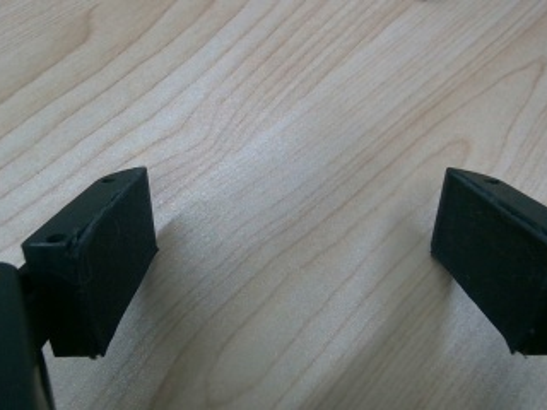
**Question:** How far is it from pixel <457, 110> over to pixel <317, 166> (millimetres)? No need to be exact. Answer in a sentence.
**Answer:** Pixel <317, 166> lies at a distance from pixel <457, 110> of about 52 millimeters.

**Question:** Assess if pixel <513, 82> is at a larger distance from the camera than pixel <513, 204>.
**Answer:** yes

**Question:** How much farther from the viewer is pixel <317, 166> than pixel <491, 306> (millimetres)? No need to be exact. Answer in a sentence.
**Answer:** Behind pixel <491, 306>, at a greater camera distance, sits pixel <317, 166>, by 35 millimeters.

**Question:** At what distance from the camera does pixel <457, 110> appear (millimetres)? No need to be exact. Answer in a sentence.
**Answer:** The camera sees pixel <457, 110> at a depth of 123 millimeters.

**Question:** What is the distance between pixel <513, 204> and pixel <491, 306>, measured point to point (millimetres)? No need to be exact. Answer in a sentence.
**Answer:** Pixel <491, 306> lies at a distance from pixel <513, 204> of about 22 millimeters.

